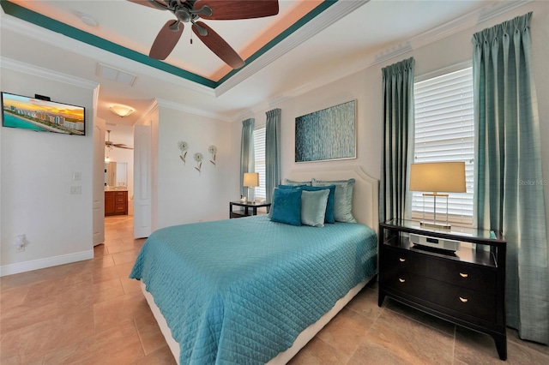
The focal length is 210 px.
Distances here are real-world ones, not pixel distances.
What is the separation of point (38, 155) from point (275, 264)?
3604mm

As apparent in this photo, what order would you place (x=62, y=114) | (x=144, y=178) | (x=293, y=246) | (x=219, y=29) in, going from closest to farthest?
1. (x=293, y=246)
2. (x=219, y=29)
3. (x=62, y=114)
4. (x=144, y=178)

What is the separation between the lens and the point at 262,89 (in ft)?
11.0

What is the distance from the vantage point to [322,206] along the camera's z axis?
2223mm

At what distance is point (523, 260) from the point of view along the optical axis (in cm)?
152

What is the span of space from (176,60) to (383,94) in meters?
2.89

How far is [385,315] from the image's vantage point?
179cm

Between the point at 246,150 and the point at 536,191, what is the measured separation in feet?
12.4

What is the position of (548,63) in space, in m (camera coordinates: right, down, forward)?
(2.02, -0.88, 1.52)

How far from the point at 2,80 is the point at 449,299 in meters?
5.23

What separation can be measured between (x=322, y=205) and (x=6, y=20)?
3.58 meters

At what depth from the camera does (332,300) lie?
62.7 inches

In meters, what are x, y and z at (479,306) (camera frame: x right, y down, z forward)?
(1.44, 0.87, 1.45)

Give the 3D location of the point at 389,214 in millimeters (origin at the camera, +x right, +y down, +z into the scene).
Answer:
(1254, 350, 2240)

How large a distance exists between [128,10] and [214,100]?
1.76m

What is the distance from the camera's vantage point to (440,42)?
6.66ft

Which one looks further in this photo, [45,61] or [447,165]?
[45,61]

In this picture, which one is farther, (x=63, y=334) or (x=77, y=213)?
(x=77, y=213)

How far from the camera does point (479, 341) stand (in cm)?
150

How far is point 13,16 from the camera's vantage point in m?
1.99

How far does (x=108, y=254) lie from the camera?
3.29 meters

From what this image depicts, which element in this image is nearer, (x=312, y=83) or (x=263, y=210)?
(x=312, y=83)

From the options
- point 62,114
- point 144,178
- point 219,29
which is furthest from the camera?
point 144,178
